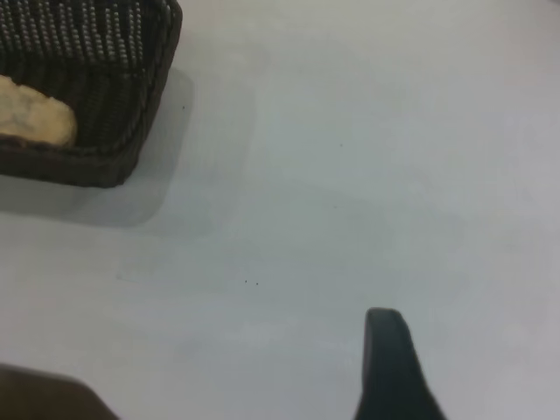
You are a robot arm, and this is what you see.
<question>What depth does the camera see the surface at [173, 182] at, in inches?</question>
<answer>The depth is 20.3in.</answer>
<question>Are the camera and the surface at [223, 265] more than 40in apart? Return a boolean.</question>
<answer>False</answer>
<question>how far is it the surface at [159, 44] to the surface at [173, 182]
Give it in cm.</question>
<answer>Best guess: 12.7cm.</answer>
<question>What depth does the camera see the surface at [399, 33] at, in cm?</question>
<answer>Somewhere near 64.1cm.</answer>
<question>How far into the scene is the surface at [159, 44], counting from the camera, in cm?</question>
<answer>That's 46.9cm.</answer>
